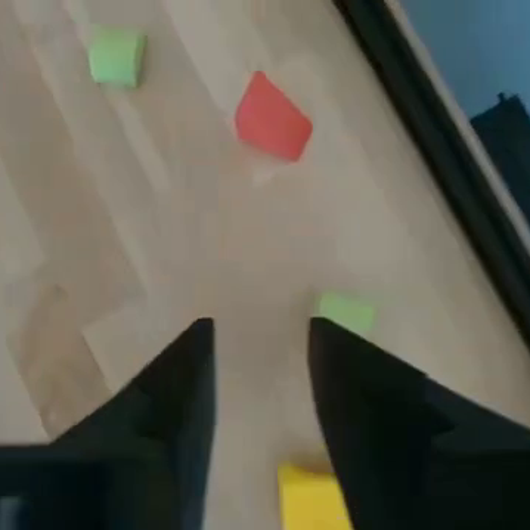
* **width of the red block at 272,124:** 2.0 inches
